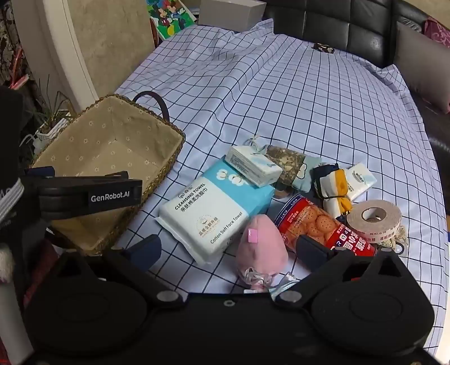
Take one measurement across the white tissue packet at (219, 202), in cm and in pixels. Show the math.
Physical size ≈ 12.9 cm
Endpoints: (179, 241), (245, 178)
Size in pixels = √((245 - 179)² + (241 - 178)²) = 91 px
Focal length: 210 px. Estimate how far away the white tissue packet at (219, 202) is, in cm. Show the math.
Depth = focal length × physical size / size in pixels = 210 × 12.9 / 91 = 29.8 cm
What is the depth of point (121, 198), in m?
0.16
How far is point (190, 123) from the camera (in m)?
0.39
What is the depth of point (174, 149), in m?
0.29
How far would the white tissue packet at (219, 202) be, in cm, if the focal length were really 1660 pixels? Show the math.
Depth = focal length × physical size / size in pixels = 1660 × 12.9 / 91 = 235.3 cm
